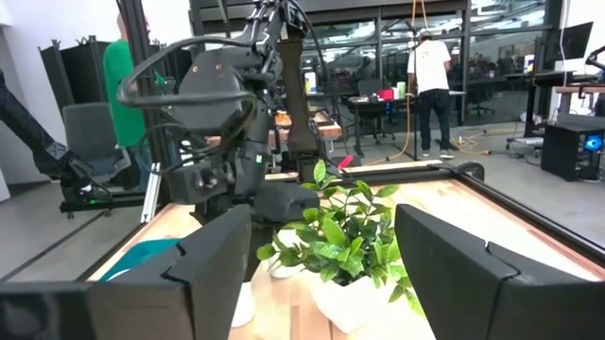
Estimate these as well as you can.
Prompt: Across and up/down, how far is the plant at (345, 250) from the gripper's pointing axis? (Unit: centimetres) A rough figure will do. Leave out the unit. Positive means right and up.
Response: [+3, -12]

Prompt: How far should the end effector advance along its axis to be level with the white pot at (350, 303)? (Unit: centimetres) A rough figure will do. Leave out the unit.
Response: 16

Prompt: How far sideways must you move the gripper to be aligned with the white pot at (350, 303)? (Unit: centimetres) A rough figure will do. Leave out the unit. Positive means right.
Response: +4

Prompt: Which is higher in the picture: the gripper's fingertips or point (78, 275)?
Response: the gripper's fingertips

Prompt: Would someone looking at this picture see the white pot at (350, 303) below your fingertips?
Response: yes

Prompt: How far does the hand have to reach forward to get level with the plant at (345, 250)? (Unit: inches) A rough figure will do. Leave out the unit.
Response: 6

